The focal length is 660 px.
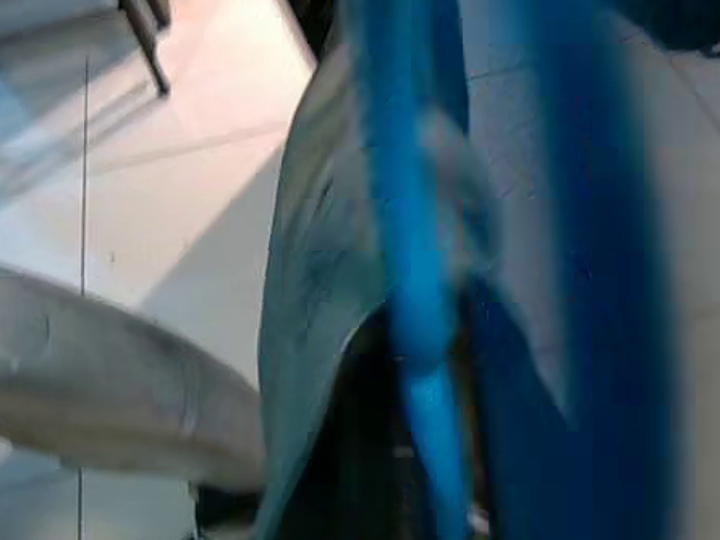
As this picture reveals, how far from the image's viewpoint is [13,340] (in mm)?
361

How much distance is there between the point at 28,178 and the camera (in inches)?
49.86

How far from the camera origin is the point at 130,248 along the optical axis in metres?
1.109

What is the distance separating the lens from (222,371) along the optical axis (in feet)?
1.653

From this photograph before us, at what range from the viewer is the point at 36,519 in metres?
0.894

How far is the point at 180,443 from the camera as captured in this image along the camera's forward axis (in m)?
0.460

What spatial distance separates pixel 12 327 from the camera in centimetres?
36.3

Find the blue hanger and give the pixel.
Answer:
[418, 295]

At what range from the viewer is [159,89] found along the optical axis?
1.352 metres

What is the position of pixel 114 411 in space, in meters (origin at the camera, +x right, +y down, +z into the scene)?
(-0.152, 0.087, 0.410)
